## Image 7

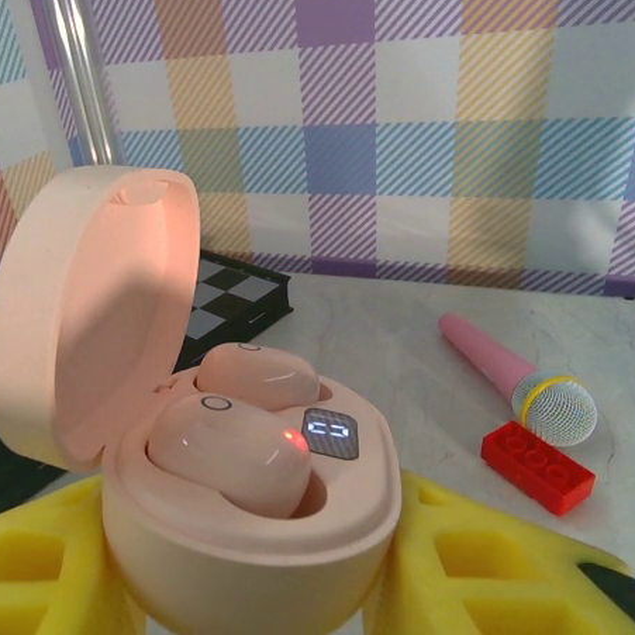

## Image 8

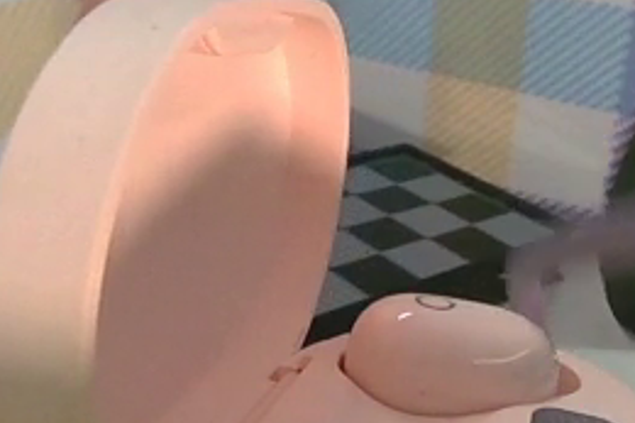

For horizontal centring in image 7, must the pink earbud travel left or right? Right.
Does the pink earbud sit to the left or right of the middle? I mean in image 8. Right.
